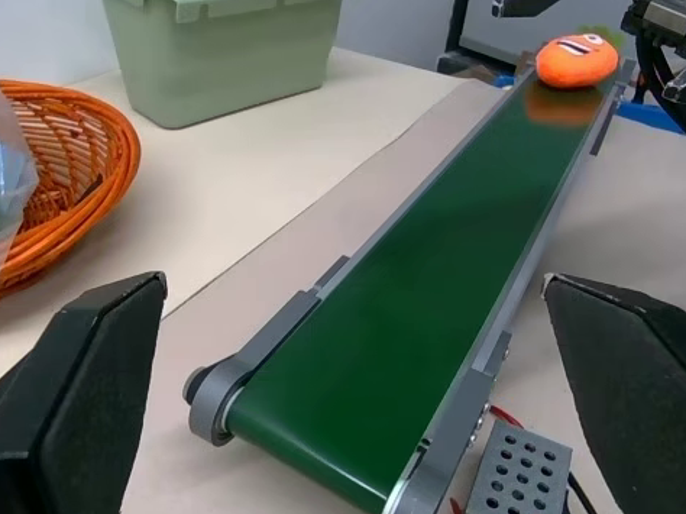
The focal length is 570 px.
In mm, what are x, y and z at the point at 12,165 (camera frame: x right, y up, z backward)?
(-219, 60, -363)

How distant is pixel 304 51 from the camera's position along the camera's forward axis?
2.177 feet

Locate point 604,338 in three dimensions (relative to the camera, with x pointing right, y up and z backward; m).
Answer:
(0.039, -0.012, -0.087)

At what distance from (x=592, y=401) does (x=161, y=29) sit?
525mm

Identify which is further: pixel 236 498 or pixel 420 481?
pixel 236 498

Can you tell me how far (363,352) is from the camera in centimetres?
27.3

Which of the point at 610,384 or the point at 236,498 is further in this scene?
the point at 236,498

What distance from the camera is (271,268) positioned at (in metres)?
0.424

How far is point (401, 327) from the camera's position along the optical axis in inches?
11.40

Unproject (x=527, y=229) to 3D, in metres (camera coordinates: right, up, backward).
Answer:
(0.117, 0.017, -0.372)

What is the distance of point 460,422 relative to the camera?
9.45 inches

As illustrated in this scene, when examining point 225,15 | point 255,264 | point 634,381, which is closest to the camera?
point 634,381

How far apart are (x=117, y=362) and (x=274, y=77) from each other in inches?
24.27

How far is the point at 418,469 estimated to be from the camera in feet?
0.718

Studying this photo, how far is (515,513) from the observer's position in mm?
251

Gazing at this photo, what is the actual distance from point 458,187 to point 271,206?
0.166 m

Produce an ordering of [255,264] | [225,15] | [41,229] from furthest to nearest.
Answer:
[225,15], [255,264], [41,229]

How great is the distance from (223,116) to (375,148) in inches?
6.89

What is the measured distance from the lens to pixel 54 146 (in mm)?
463

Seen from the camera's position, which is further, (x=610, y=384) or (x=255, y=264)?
(x=255, y=264)

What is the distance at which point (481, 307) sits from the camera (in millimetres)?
307

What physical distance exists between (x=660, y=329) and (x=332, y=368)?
198 millimetres

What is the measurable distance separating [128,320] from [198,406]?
173mm
